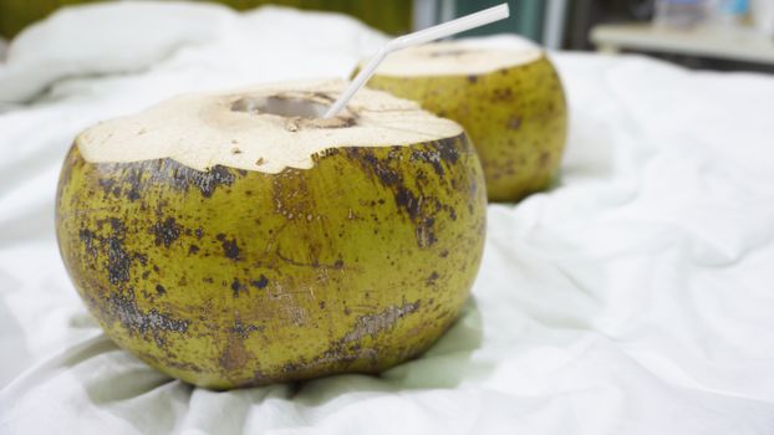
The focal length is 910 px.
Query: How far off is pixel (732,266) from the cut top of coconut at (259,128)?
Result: 24.4 centimetres
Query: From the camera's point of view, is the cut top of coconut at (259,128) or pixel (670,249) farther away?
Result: pixel (670,249)
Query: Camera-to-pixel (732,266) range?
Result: 44.5 centimetres
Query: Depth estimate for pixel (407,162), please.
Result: 34.1 centimetres
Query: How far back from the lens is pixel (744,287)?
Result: 42.2 centimetres
